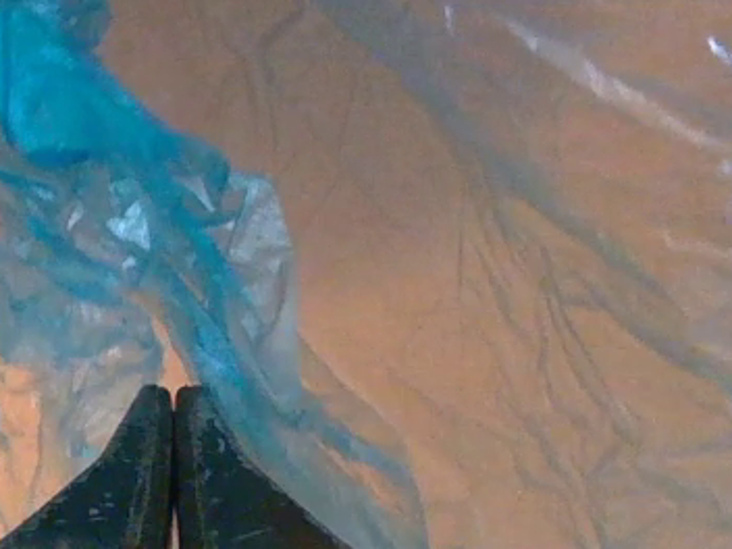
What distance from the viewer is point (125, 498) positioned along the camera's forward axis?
91 mm

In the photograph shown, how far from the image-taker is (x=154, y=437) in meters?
0.11

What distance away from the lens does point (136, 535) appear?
0.08 meters

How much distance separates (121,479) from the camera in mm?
96

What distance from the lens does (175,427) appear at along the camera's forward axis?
12.1 cm

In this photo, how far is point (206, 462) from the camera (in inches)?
4.04
